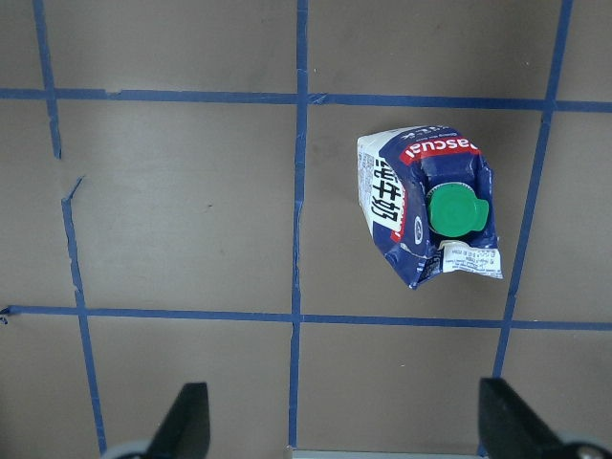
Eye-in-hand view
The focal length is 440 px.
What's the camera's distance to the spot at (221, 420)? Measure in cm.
55.1 centimeters

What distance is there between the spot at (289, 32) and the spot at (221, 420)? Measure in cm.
45.1 centimeters

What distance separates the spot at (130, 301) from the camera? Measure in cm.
50.0 centimeters

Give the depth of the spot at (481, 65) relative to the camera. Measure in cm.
41.4 centimeters

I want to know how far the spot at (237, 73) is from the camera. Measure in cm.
42.0 centimeters

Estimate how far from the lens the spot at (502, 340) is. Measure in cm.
50.8 centimeters

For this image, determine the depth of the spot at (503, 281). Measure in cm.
48.4 centimeters

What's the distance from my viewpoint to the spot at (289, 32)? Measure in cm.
40.7 centimeters

